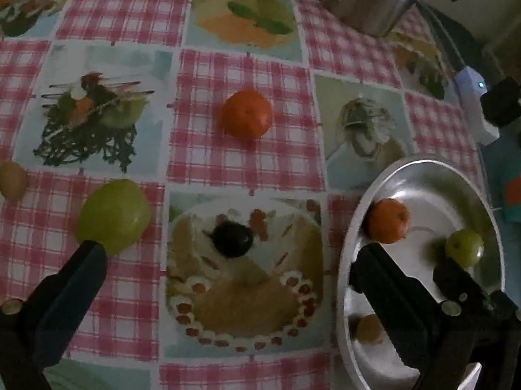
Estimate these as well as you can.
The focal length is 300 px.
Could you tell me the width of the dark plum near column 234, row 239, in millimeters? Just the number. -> 26
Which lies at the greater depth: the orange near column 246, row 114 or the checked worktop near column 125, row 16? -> checked worktop
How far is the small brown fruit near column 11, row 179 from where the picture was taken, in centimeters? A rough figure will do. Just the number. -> 16
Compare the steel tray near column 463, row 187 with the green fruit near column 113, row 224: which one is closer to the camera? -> green fruit
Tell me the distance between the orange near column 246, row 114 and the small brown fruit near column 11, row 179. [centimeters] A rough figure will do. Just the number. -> 17
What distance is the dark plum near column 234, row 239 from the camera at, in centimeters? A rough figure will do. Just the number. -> 18
